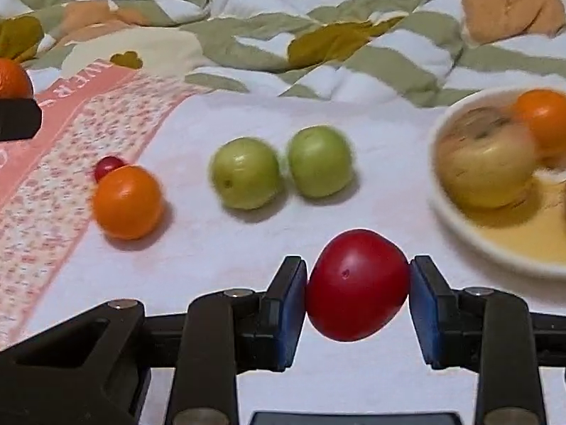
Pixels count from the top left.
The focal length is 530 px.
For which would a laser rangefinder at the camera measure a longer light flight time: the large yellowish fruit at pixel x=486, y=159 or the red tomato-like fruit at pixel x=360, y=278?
the large yellowish fruit
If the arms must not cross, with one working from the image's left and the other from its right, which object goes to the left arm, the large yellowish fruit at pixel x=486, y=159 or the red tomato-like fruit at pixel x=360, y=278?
the red tomato-like fruit
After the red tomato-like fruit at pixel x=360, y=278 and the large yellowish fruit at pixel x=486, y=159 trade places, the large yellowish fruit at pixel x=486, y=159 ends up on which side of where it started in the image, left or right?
left
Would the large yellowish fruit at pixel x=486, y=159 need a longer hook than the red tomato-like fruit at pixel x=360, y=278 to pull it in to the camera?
yes
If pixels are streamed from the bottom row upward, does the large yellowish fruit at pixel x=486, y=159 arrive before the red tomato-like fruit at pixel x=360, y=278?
no
